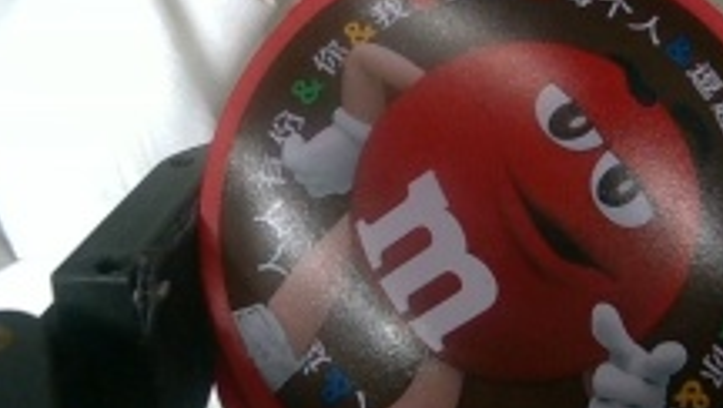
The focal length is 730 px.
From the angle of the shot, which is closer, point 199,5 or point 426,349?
point 426,349

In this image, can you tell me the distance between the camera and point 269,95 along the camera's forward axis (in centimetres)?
8.3

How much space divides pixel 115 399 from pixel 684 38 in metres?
0.071

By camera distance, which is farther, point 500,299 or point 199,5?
point 199,5

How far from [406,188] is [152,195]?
0.030 meters

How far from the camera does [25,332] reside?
0.228 feet

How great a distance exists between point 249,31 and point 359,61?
113 millimetres

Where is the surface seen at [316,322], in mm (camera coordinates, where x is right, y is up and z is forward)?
(-5, -13, 81)

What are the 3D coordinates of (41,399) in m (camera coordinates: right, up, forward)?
(-0.025, -0.016, 0.061)

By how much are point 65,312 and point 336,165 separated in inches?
1.22

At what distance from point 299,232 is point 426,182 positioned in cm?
1.5

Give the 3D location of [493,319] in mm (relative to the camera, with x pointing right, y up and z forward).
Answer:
(15, -13, 80)

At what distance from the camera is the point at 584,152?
0.260ft

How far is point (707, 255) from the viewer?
77mm

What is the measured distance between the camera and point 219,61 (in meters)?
0.183

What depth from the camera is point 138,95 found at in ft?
0.548

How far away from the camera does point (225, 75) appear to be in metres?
0.184

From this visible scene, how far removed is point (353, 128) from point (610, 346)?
3.7 centimetres

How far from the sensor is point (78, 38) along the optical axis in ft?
0.565

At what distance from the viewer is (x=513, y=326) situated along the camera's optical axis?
7.9 centimetres

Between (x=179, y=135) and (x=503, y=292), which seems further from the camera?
(x=179, y=135)
